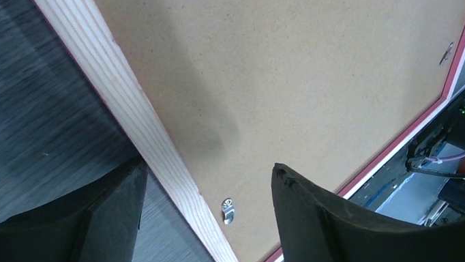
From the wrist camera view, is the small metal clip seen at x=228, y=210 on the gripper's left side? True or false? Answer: false
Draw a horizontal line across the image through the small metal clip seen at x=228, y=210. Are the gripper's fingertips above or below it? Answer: above
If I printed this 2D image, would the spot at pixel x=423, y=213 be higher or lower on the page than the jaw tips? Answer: lower
